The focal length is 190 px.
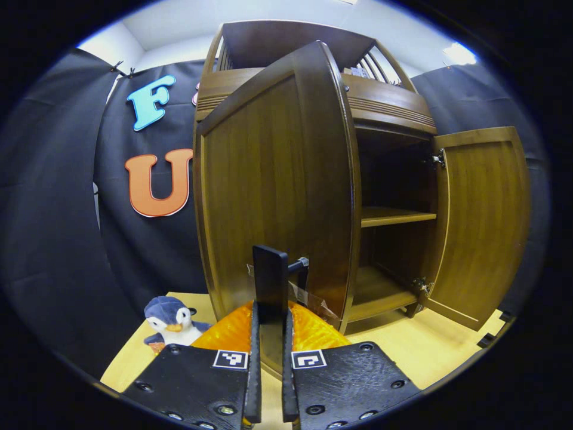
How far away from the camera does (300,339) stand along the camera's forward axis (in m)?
0.083

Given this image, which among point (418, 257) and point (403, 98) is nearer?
point (403, 98)

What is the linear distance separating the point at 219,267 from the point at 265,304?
0.204m

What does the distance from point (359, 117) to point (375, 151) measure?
0.984 ft

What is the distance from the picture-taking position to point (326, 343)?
0.254 feet

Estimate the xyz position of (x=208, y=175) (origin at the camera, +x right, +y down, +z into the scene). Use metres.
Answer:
(-0.126, -0.074, 0.285)

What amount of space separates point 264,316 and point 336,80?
0.697 feet

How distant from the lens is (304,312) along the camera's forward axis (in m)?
0.119

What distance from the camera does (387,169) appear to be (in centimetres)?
57.2

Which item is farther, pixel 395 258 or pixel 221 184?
pixel 395 258

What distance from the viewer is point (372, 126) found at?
1.033ft

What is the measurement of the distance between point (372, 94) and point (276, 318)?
458mm

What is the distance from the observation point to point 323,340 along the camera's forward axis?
81 millimetres

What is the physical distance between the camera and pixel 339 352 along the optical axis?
63 mm

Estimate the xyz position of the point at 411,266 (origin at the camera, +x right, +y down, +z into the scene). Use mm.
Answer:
(371, 166, 457)

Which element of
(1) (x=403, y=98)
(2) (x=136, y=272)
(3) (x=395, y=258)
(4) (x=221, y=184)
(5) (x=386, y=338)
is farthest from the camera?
(2) (x=136, y=272)

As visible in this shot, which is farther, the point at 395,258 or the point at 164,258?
the point at 164,258

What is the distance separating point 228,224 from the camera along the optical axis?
253mm

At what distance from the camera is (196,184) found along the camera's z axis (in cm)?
29.7

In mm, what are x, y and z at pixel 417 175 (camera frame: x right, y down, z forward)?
(355, -120, 419)

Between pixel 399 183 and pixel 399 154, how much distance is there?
0.099 m

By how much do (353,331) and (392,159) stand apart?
1.959 ft

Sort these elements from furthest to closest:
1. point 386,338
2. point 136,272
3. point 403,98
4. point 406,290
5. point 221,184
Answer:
point 136,272 > point 406,290 > point 386,338 > point 403,98 > point 221,184
